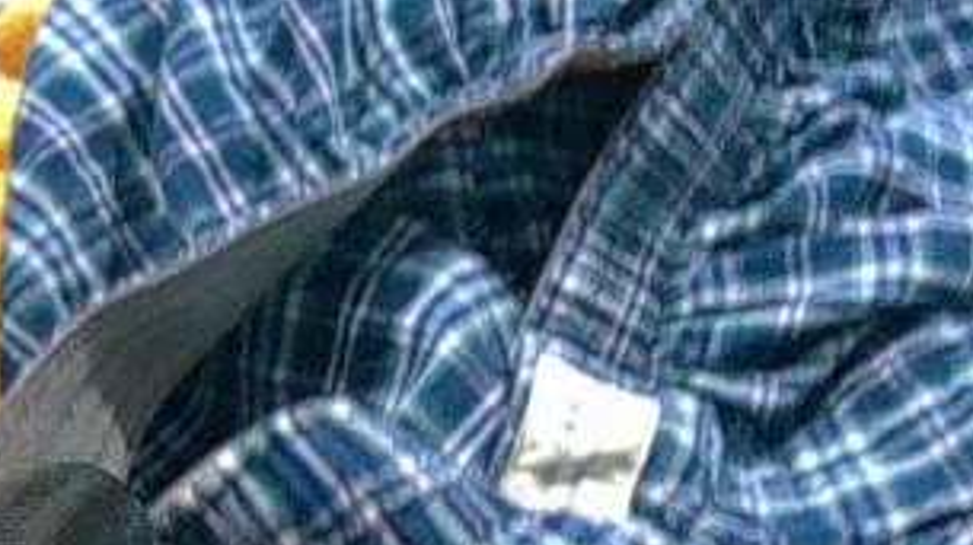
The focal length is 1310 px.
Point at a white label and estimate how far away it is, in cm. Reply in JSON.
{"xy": [588, 431], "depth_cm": 23.9}
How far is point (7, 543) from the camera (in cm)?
8.2
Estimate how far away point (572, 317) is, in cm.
27.1
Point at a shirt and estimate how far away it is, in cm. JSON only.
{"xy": [773, 106], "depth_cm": 30.3}
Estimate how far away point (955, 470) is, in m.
0.25
